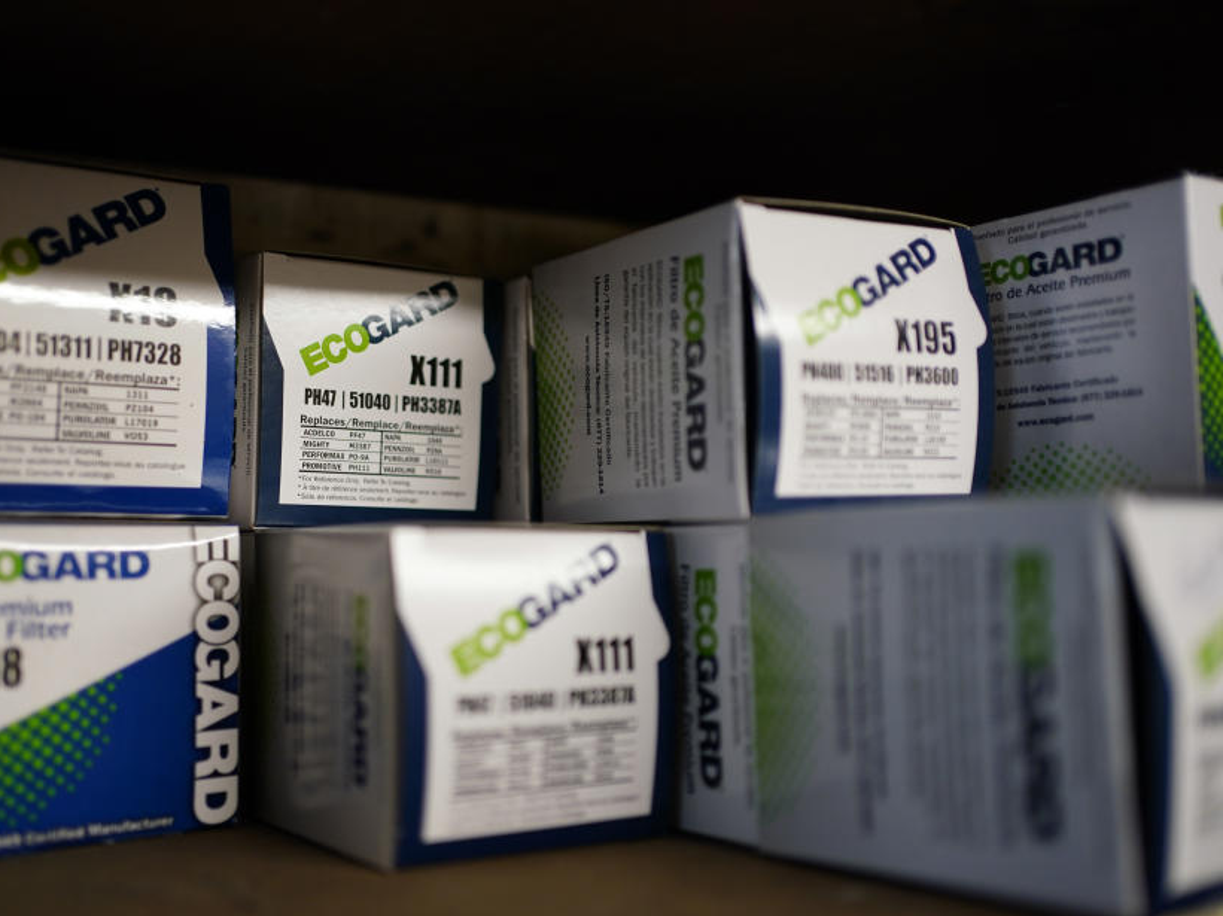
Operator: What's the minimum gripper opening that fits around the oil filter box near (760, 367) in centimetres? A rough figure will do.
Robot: 10 cm
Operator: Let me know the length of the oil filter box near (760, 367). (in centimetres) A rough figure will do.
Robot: I'd guess 14 cm.
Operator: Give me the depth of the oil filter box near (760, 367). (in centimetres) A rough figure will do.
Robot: I'd say 58 cm.
